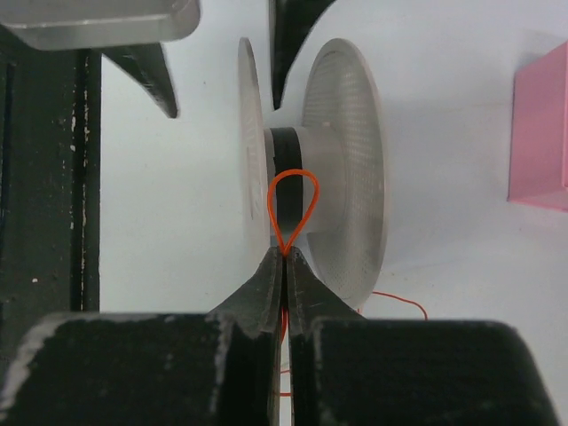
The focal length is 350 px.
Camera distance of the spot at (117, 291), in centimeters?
33cm
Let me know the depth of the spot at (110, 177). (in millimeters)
341mm
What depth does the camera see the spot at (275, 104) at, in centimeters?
22cm
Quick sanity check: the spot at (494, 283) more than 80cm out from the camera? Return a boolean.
false
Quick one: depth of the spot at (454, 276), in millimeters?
388mm
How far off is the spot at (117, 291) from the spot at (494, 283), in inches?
16in
